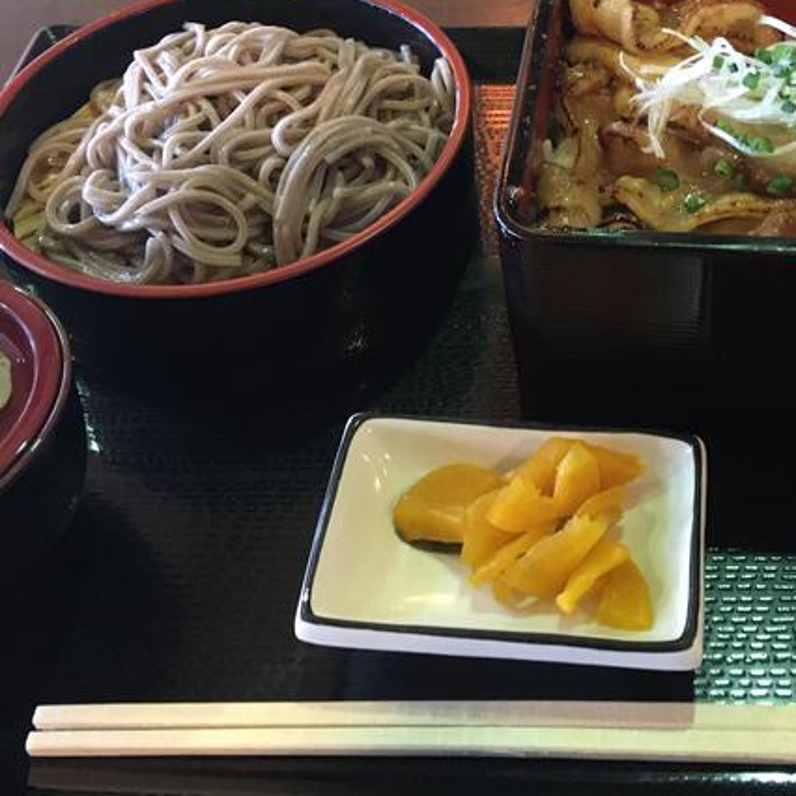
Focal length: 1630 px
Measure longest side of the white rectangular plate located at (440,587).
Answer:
~0.09 m
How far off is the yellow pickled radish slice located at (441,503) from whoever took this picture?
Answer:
~0.39 m
